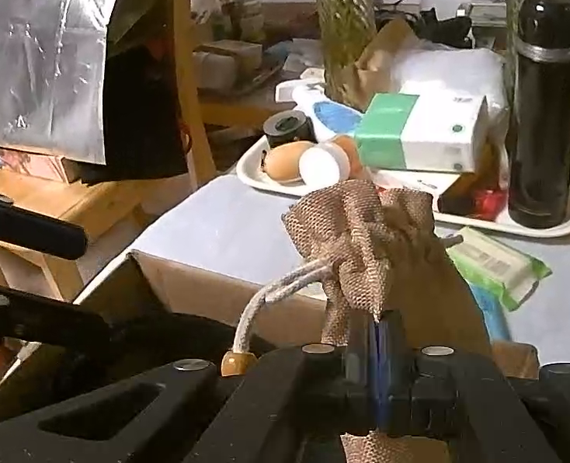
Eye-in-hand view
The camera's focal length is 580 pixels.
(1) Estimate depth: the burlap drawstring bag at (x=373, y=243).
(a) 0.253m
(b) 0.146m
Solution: (b) 0.146m
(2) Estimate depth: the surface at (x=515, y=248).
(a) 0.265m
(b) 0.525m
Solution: (b) 0.525m
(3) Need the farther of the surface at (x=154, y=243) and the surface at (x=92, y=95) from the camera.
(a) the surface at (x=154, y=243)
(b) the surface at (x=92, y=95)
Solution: (b) the surface at (x=92, y=95)
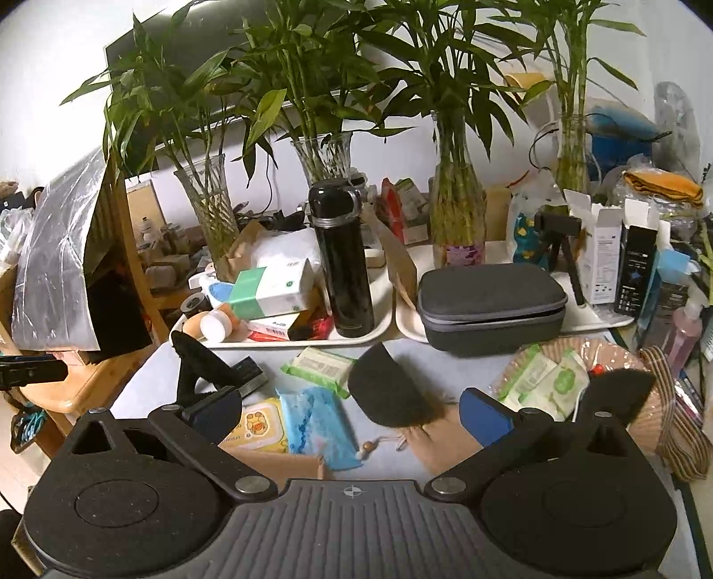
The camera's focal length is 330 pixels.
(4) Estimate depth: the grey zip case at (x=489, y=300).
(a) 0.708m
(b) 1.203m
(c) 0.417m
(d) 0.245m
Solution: (c) 0.417m
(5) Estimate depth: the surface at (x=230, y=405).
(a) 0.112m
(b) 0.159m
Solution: (a) 0.112m
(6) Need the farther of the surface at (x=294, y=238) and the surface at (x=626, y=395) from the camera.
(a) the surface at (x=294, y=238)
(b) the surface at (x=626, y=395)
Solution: (a) the surface at (x=294, y=238)
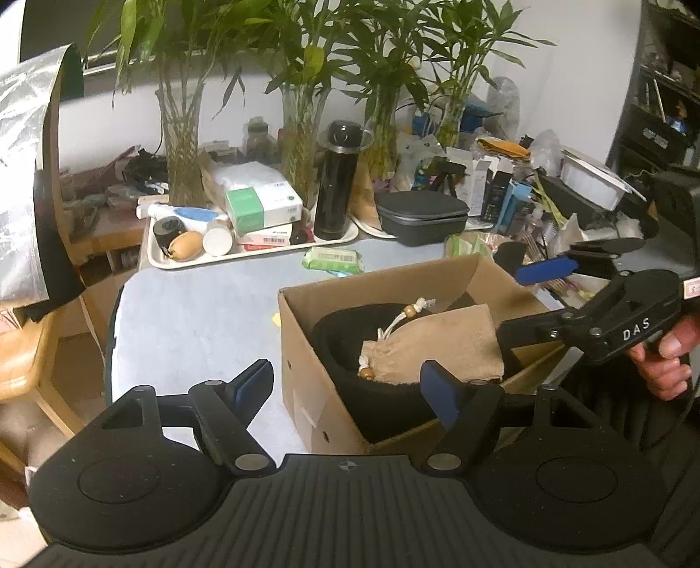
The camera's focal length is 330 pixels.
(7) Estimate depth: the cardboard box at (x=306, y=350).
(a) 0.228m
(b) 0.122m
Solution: (a) 0.228m
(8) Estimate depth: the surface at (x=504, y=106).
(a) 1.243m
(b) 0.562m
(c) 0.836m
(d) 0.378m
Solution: (a) 1.243m
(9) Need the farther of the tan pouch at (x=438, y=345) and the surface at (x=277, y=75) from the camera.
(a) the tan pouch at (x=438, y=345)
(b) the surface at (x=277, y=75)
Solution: (b) the surface at (x=277, y=75)
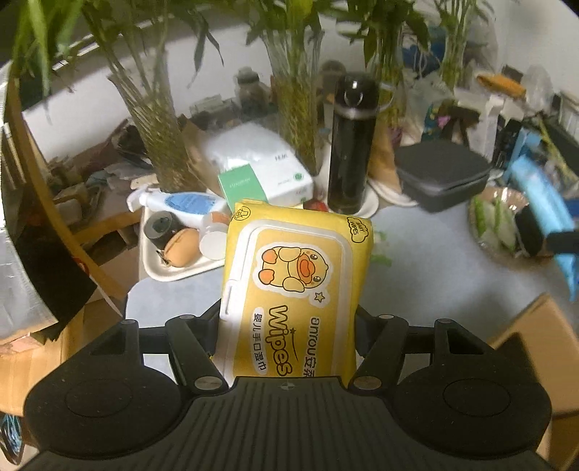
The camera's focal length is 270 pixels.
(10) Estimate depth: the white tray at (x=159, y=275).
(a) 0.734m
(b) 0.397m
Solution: (b) 0.397m
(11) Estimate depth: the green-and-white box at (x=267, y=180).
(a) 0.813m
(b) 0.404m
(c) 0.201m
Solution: (b) 0.404m
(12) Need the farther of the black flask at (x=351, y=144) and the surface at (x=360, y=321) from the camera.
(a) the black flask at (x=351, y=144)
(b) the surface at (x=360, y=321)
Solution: (a) the black flask at (x=351, y=144)
